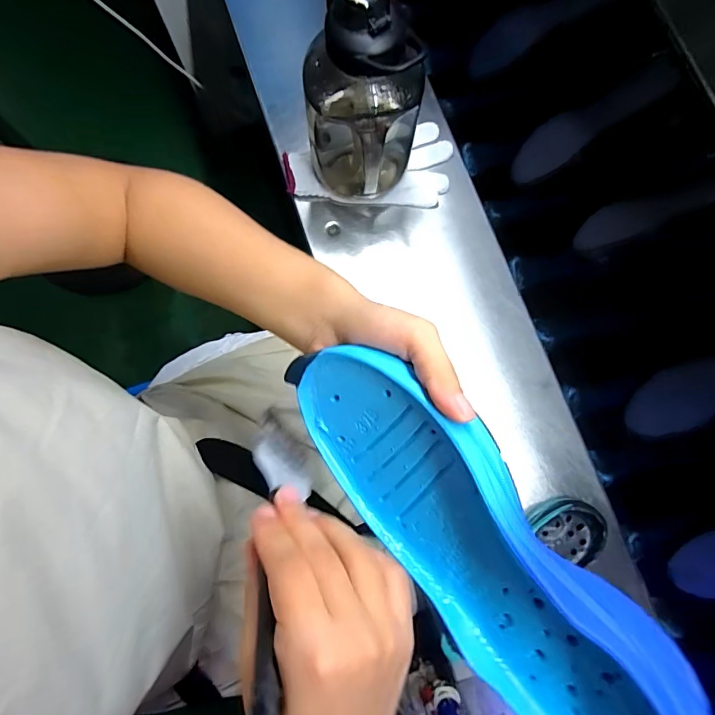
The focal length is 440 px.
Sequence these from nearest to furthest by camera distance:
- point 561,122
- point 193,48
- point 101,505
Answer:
1. point 101,505
2. point 561,122
3. point 193,48

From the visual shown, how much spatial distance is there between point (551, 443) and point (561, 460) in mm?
23

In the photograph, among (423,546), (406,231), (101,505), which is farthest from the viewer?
(406,231)

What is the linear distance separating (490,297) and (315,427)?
1.236 feet

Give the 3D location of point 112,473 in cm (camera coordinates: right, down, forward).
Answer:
(-12.4, 5.9, 22.5)

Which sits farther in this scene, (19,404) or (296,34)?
(296,34)

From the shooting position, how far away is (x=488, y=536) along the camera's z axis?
0.741 ft

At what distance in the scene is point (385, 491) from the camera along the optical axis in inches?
10.55

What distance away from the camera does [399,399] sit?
24.0 centimetres

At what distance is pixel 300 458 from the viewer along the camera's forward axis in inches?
10.35

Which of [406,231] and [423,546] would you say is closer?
[423,546]

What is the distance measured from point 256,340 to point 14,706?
46.1 centimetres

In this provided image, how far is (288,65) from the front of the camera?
0.65 m

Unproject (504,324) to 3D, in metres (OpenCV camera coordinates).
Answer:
(0.188, -0.040, 0.561)

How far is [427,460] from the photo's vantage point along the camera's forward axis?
0.24m

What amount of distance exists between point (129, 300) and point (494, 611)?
4.302 feet

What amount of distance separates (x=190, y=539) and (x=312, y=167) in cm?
48.7

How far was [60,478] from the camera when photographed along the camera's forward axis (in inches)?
7.68

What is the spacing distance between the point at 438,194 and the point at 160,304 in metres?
0.95

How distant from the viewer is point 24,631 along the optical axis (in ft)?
0.55

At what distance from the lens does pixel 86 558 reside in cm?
19.8

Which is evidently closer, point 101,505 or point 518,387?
point 101,505

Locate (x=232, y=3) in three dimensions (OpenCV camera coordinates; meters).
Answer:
(-0.189, -0.536, 0.699)
